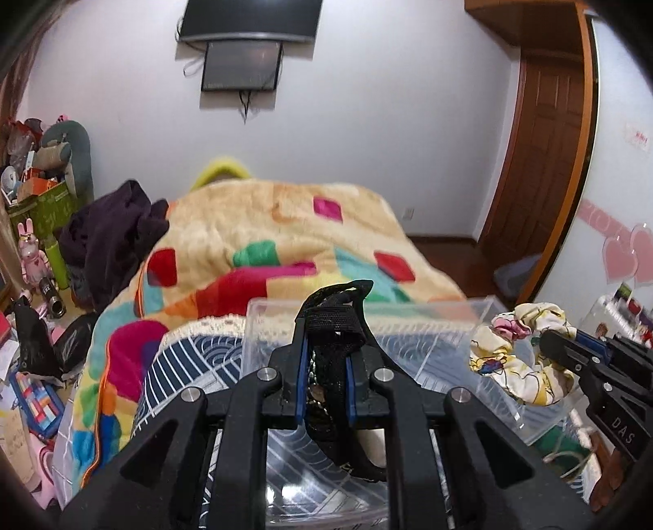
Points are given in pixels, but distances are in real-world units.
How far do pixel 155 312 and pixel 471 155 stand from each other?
7.100ft

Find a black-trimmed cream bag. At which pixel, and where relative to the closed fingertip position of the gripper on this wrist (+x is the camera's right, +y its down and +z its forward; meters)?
(332, 367), offset (0.002, 0.008, -0.033)

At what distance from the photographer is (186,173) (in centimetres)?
119.1

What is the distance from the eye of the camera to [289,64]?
1.016 m

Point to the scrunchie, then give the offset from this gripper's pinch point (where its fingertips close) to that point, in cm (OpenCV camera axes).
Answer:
(516,363), offset (13.2, 3.4, -0.3)

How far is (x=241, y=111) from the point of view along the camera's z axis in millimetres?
1103

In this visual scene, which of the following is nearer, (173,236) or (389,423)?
(389,423)

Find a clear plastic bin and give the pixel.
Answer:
[408, 326]

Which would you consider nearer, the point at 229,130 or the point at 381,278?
the point at 381,278

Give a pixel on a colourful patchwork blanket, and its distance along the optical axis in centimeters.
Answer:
(265, 228), 57.1 centimeters

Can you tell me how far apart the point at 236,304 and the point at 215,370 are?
17.0 cm

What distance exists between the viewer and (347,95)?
1.200 metres

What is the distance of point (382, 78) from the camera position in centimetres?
117.5

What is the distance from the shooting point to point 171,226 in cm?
53.0

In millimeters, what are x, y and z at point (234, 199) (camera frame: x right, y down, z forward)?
(-249, -173, 624)

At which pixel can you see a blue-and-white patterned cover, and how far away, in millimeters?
[192, 359], 204 millimeters

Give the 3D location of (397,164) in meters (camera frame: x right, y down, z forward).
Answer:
(0.470, -0.661, 1.536)

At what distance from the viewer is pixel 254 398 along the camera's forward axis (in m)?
0.067

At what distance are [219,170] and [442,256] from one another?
5.547 ft

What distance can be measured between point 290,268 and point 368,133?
4.226 ft

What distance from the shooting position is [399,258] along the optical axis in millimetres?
577
